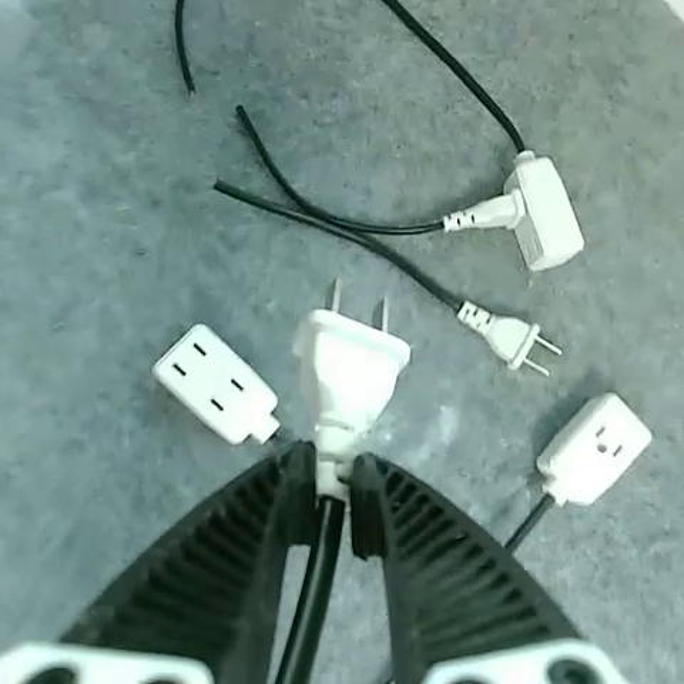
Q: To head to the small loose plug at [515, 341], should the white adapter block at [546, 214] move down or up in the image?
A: down
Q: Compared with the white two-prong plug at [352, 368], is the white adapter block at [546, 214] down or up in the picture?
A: up
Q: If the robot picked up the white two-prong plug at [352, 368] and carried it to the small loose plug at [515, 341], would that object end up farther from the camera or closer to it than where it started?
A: farther
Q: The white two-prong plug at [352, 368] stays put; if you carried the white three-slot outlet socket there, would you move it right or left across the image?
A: right
